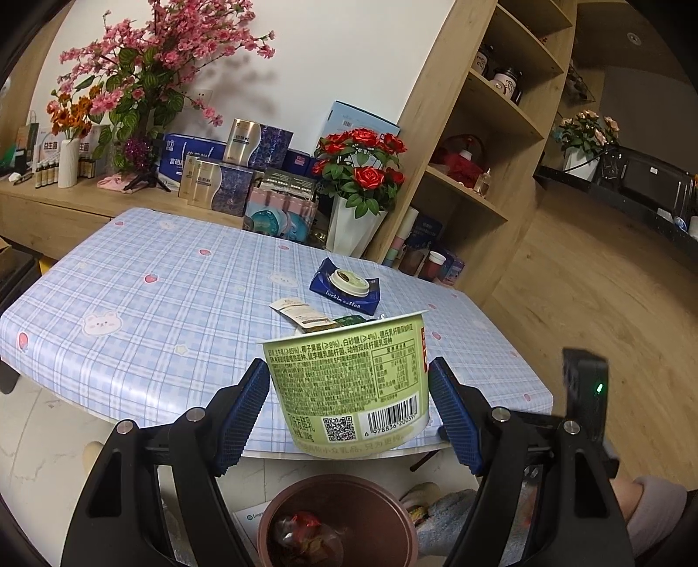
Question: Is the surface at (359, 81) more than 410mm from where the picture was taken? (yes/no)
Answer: Yes.

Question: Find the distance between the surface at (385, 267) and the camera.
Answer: The camera is 86.8cm from the surface at (385, 267).

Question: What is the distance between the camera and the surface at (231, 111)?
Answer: 81.9cm, roughly.

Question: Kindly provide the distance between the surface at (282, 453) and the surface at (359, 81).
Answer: That's roughly 118.5cm.

